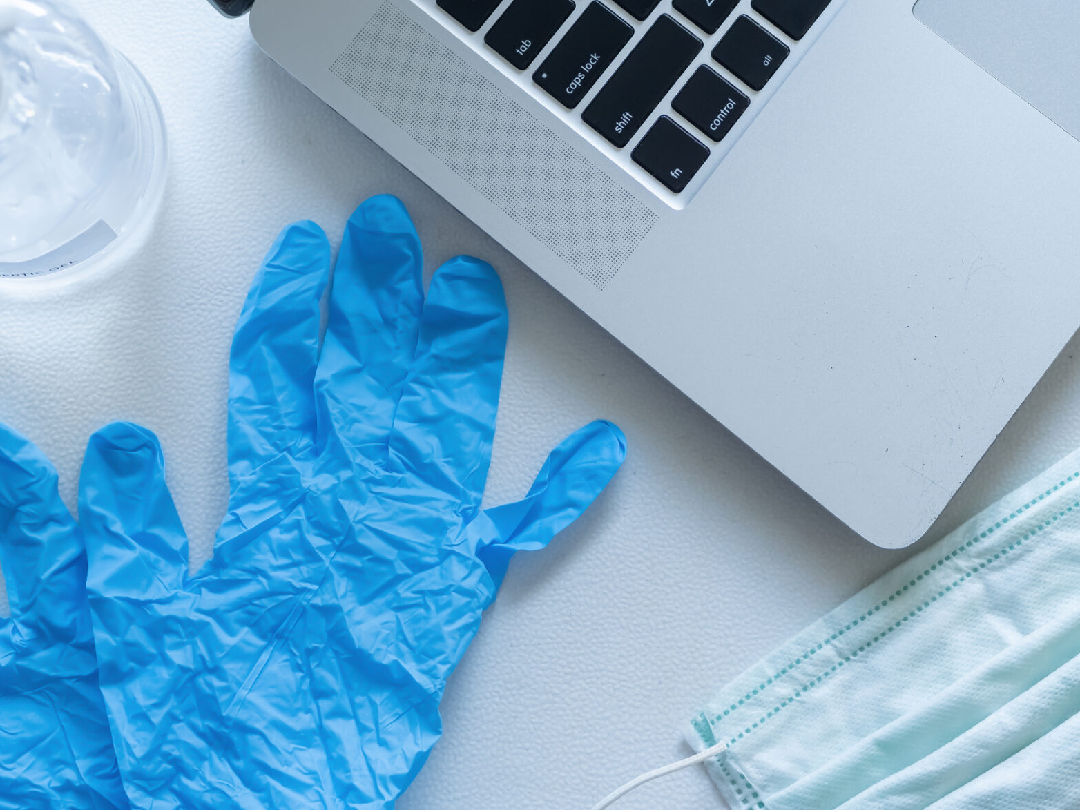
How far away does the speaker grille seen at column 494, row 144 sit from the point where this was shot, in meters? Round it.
0.41 m
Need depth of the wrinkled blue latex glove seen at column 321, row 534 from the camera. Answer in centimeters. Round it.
44 cm
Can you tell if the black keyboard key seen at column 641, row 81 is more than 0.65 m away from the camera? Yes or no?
no
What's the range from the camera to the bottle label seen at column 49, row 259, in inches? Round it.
17 in
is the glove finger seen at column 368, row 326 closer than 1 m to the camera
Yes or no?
yes
